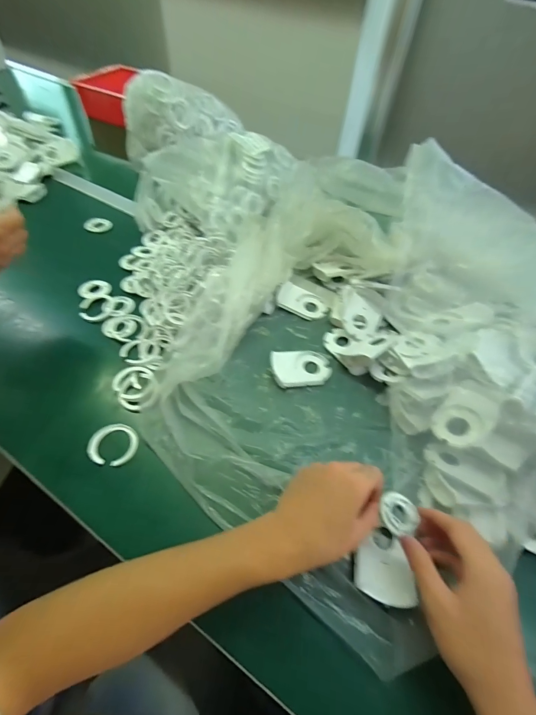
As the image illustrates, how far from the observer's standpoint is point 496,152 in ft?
5.79

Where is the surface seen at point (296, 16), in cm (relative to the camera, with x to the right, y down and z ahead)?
(10.8, -128.9, 130.2)

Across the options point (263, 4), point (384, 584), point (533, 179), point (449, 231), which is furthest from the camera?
point (533, 179)

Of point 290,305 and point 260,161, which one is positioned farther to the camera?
point 260,161

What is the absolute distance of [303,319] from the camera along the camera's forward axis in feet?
1.79

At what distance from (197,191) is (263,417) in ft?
1.46

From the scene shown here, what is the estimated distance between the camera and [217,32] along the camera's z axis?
137.0 cm

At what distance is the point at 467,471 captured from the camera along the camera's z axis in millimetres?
367

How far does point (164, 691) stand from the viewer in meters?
0.37

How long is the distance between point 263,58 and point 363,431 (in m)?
1.67

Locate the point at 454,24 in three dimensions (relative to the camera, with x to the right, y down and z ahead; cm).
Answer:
(92.0, -163.9, 169.3)

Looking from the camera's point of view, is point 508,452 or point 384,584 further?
point 508,452

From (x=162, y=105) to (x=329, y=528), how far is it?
825 millimetres

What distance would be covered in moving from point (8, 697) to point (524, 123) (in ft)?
7.85

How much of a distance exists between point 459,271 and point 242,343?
1.132 feet

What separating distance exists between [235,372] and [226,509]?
18.0 cm

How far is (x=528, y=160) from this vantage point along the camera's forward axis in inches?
64.63

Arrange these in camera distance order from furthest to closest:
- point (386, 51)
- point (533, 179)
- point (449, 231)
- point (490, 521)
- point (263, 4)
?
point (533, 179)
point (263, 4)
point (386, 51)
point (449, 231)
point (490, 521)

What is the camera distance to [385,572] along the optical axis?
0.994ft

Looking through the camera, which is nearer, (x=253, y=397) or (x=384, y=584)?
(x=384, y=584)

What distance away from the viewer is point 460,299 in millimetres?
507

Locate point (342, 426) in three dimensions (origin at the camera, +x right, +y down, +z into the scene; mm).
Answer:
(96, 90, 418)

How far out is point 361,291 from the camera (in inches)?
20.55
